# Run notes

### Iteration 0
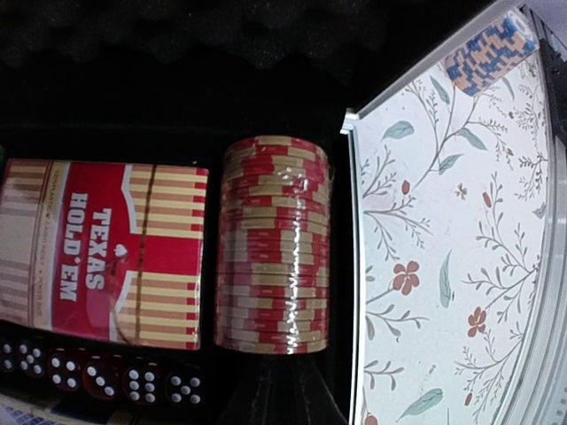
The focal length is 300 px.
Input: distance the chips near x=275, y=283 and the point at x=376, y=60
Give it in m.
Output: 0.074 m.
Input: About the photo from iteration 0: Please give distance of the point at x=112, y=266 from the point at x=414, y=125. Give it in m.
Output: 0.173 m.
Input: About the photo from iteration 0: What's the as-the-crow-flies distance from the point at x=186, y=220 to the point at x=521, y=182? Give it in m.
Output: 0.235 m.

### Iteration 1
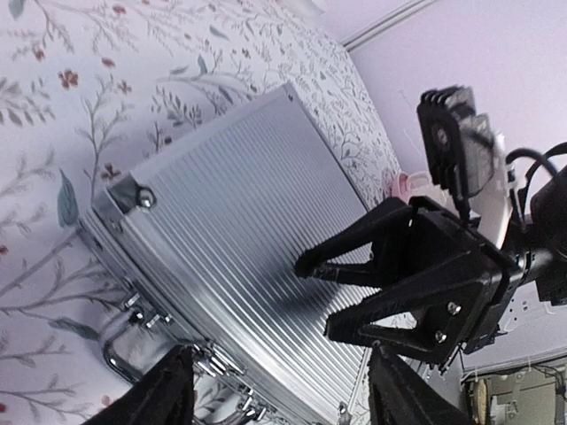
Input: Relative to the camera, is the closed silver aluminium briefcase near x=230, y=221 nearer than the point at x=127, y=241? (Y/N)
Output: N.

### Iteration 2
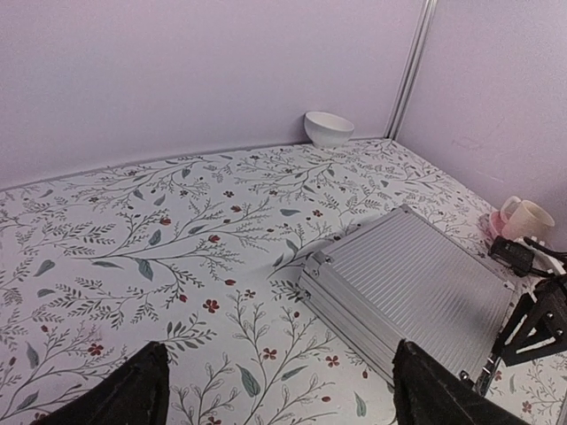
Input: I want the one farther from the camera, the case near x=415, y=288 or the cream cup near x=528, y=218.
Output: The cream cup.
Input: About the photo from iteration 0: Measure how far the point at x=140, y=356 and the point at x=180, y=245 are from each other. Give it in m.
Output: 0.043 m.
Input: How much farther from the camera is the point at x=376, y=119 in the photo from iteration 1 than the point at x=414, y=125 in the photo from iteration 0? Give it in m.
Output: 0.524 m.
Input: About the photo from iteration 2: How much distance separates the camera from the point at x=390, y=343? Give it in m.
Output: 0.241 m.
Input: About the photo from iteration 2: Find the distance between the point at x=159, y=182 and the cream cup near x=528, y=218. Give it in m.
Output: 0.676 m.
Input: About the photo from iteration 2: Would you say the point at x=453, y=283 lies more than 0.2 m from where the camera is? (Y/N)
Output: Y.
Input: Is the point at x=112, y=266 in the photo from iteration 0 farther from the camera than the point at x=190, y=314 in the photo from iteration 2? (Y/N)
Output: N.
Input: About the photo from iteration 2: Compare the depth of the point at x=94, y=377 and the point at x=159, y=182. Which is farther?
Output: The point at x=159, y=182.
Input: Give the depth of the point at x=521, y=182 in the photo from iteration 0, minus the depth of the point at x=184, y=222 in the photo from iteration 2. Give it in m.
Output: -0.213 m.
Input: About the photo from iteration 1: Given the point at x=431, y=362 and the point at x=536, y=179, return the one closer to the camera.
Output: The point at x=431, y=362.
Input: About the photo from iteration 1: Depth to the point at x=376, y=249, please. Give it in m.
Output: 0.196 m.
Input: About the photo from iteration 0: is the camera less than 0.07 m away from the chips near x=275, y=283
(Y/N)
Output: N.
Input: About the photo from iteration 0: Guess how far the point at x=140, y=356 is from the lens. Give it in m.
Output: 0.090 m.
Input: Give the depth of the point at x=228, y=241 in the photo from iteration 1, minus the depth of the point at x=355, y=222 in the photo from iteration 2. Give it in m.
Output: -0.321 m.
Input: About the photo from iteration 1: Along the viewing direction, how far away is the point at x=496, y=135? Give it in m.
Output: 0.119 m.
